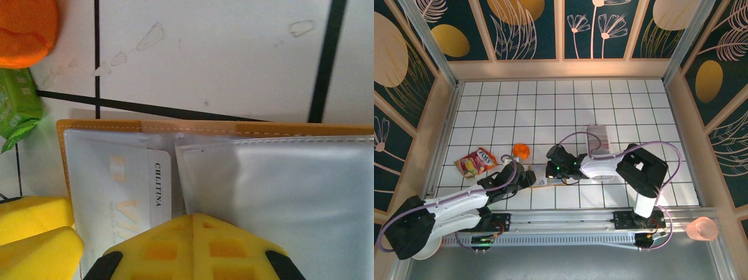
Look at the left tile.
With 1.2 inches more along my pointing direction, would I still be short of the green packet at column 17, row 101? yes
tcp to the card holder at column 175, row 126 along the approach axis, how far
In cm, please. 1.8 centimeters
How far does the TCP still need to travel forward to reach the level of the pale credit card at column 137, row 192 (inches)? 0.3 inches
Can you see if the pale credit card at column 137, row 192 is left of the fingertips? yes
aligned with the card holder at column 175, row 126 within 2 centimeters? no
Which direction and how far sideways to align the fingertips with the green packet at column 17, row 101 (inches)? 4.1 inches to the left
